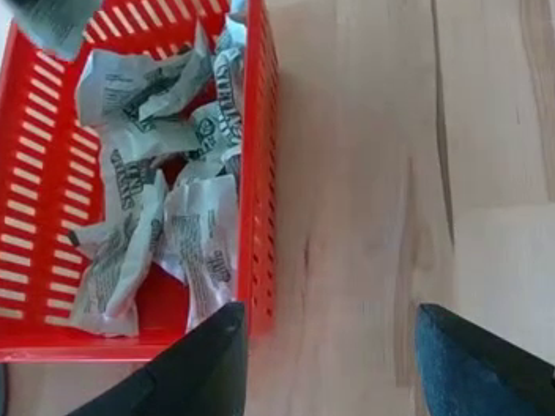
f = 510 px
Q1. camera to the spot at pixel (x=27, y=390) distance pls
A: 9 inches B: 13 inches
A1. A

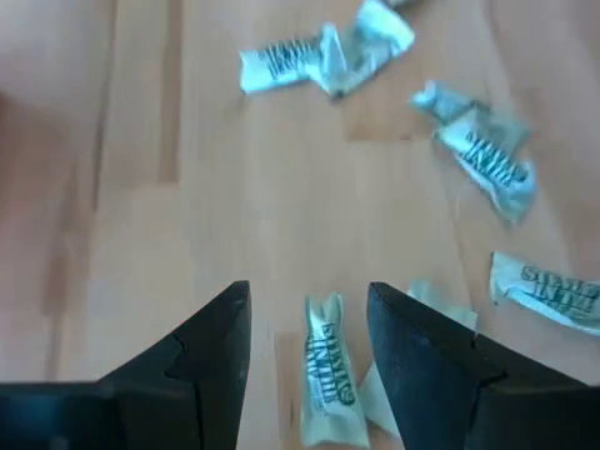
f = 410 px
Q2. camera to the spot at pixel (x=111, y=265) distance pls
A: 7 inches B: 11 inches
A2. A

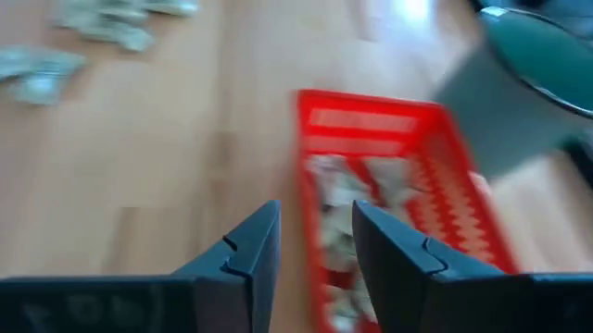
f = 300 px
Q3. camera to the spot at pixel (x=498, y=92) distance pls
A: 13 inches B: 5 inches C: 8 inches D: 22 inches
A3. C

